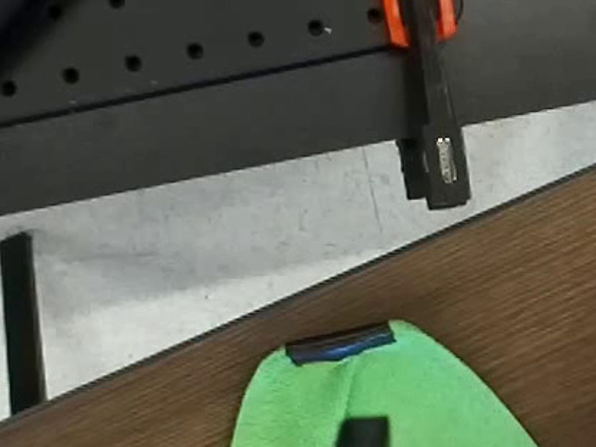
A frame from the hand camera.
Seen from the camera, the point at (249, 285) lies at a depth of 123.8 centimeters.
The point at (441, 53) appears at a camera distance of 46.7 centimeters.
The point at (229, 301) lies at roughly 124.2 centimeters from the camera.
